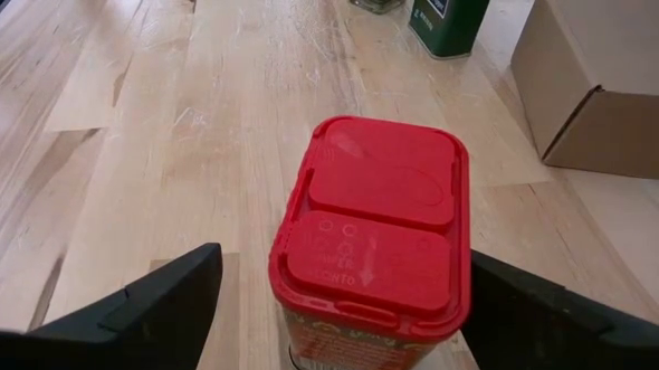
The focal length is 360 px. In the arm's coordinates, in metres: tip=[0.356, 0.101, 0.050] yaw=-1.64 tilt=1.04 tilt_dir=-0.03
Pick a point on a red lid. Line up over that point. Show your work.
Red lid: pixel (370, 257)
Going straight down, the gripper lands at: (336, 264)
Offset right in the picture: about 0.006 m
Offset up in the picture: about -0.014 m
Picture right, in the arm's axes = (cos(yaw), sin(yaw)) = (cos(-1.64), sin(-1.64)) = (-0.069, -0.998)
Picture up, in the arm's axes = (-sin(yaw), cos(yaw)) = (0.998, -0.069)
Move = offset right * picture right + offset up * picture up = 0.006 * (-0.069, -0.998) + (-0.014) * (0.998, -0.069) = (-0.014, -0.005) m
Target = tip + move = (0.356, 0.101) + (-0.014, -0.005) = (0.342, 0.096) m
Distance to move = sqrt((-0.014)^2 + (-0.005)^2) = 0.015 m
Already lined up (within 0.02 m)? 0.015 < 0.02, so yes
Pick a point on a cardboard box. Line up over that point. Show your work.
Cardboard box: pixel (585, 57)
Going straight down, the gripper lands at: (336, 264)
Offset right in the picture: about 0.133 m
Offset up in the picture: about 0.118 m
Picture right, in the arm's axes = (cos(yaw), sin(yaw)) = (cos(-1.64), sin(-1.64)) = (-0.069, -0.998)
Picture up, in the arm's axes = (-sin(yaw), cos(yaw)) = (0.998, -0.069)
Move = offset right * picture right + offset up * picture up = 0.133 * (-0.069, -0.998) + 0.118 * (0.998, -0.069) = (0.109, -0.141) m
Target = tip + move = (0.356, 0.101) + (0.109, -0.141) = (0.465, -0.040) m
Distance to move = sqrt(0.109^2 + (-0.141)^2) = 0.178 m
Already lined up (within 0.02 m)? 0.178 >= 0.02, so no
